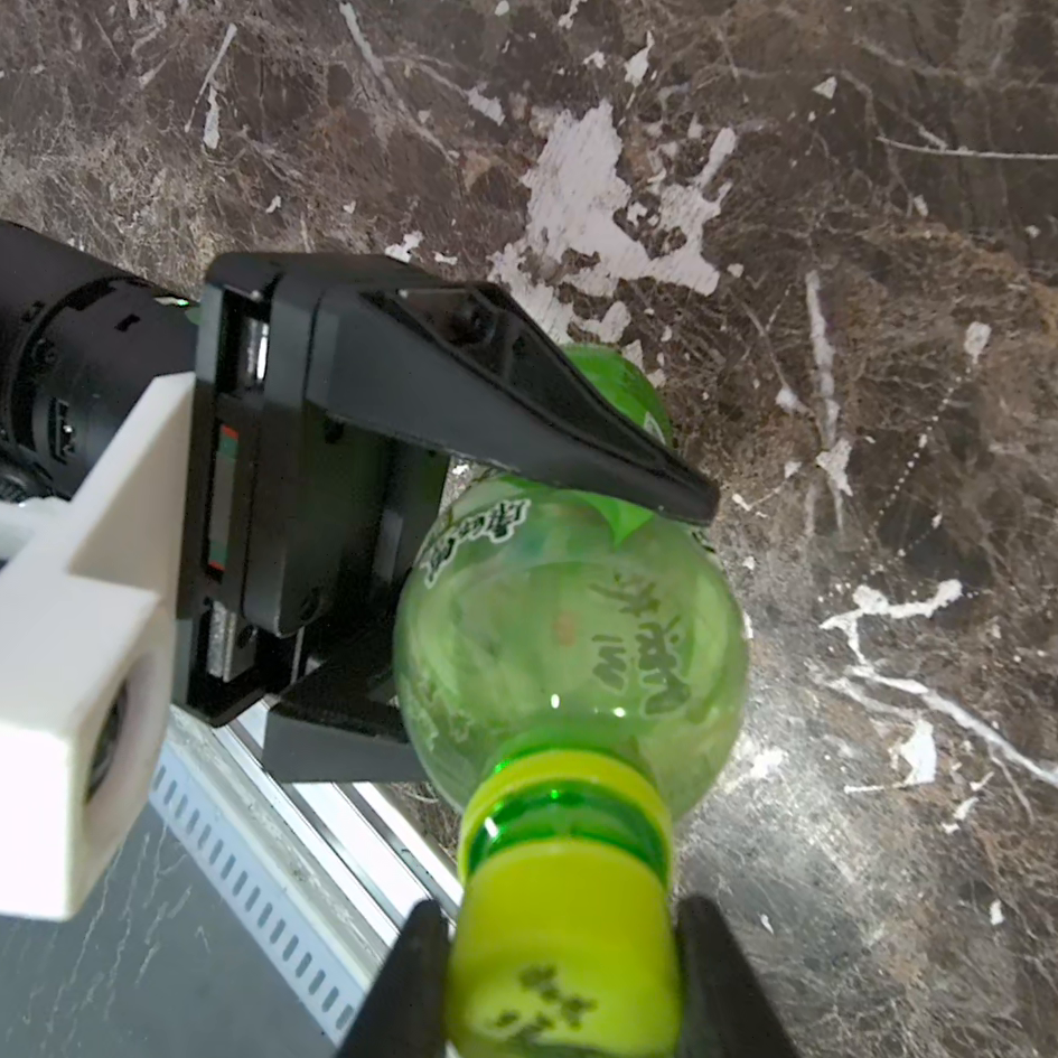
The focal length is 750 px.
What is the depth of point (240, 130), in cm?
37.6
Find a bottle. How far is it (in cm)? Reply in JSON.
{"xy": [569, 627], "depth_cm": 12.6}
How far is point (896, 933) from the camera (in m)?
0.276
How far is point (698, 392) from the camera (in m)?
0.290
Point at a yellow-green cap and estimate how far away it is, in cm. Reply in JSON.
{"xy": [561, 967], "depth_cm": 8.0}
